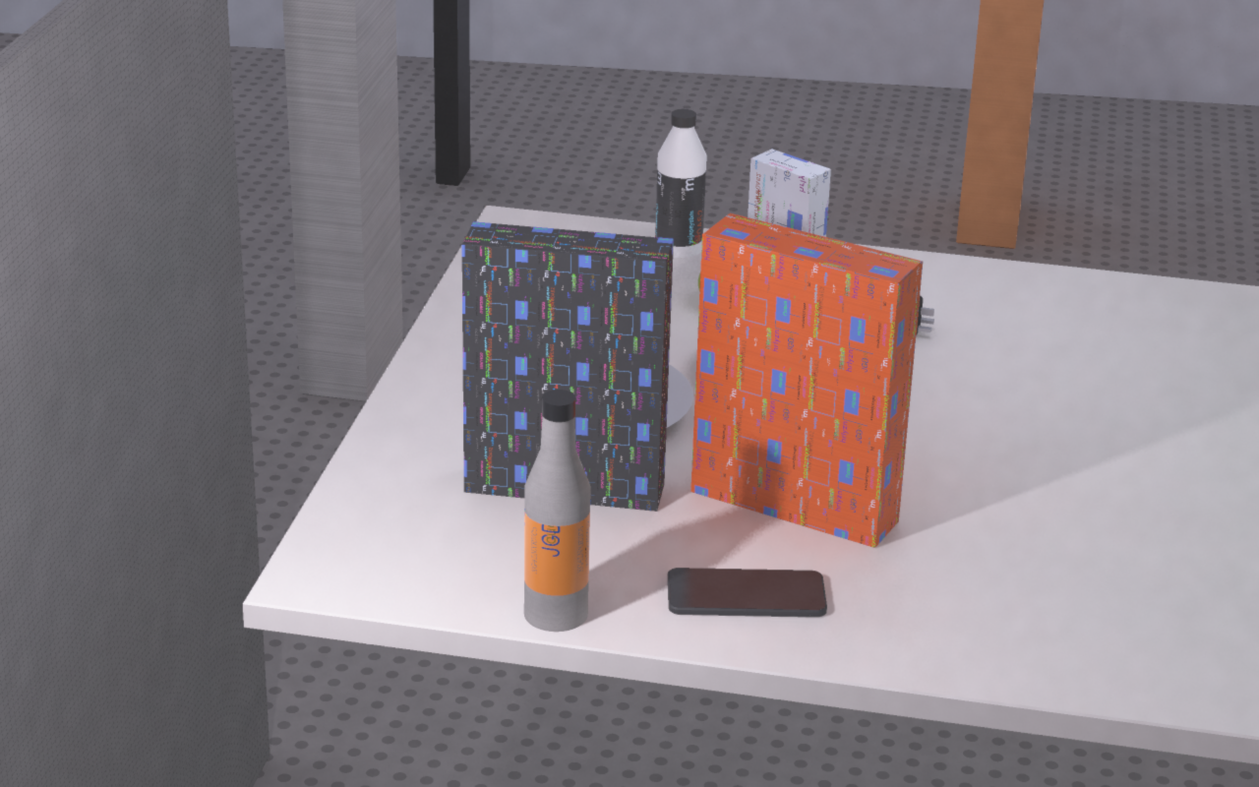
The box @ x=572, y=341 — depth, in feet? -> 7.7 feet
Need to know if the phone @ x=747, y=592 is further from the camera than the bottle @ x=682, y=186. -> nope
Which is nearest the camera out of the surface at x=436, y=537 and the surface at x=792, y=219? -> the surface at x=436, y=537
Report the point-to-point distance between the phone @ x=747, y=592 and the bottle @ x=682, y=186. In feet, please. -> 2.5 feet
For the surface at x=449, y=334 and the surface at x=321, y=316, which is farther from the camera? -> the surface at x=321, y=316
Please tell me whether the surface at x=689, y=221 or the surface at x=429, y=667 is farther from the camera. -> the surface at x=429, y=667
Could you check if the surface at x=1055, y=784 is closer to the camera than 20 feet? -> yep
